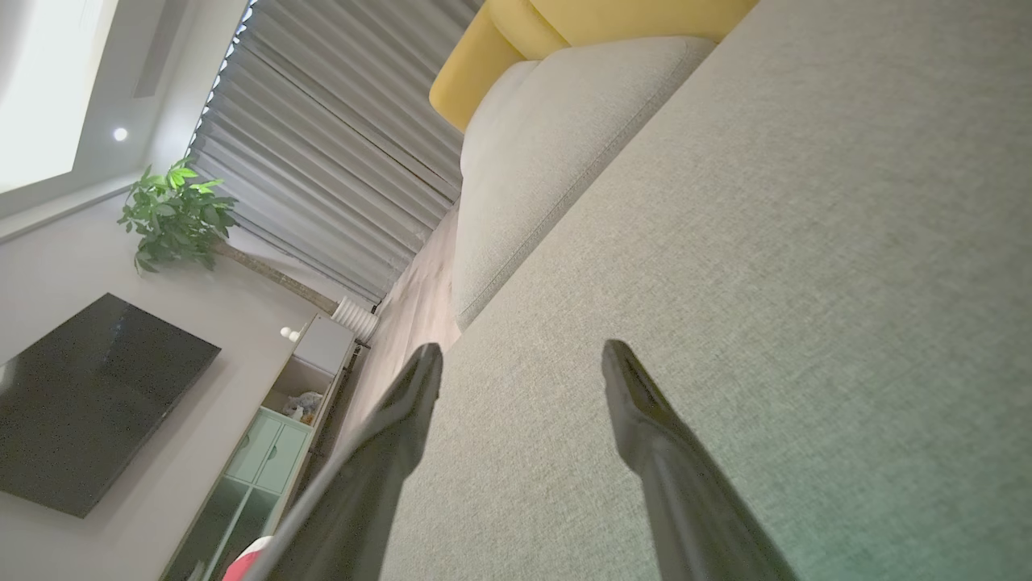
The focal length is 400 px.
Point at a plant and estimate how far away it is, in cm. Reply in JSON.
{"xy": [173, 213], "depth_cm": 260.3}
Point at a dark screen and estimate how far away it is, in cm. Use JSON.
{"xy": [81, 403], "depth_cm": 185.5}
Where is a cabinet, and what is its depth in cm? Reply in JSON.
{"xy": [275, 445], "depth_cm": 213.0}
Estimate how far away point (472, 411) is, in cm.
31.0
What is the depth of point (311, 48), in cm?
296.7
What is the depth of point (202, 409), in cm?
233.6
